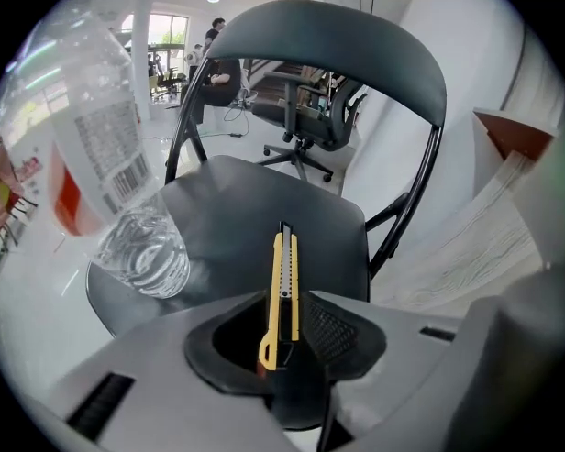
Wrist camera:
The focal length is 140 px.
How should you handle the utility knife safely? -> Hold the handle, keep the blade retracted.
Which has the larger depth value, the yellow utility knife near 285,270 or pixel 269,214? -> Pixel 269,214
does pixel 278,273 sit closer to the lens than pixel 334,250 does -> Yes
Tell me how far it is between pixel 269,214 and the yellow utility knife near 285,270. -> 3.7 inches
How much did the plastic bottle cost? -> Can't tell from the photo.
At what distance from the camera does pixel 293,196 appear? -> 10.0 inches
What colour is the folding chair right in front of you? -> The folding chair is black.
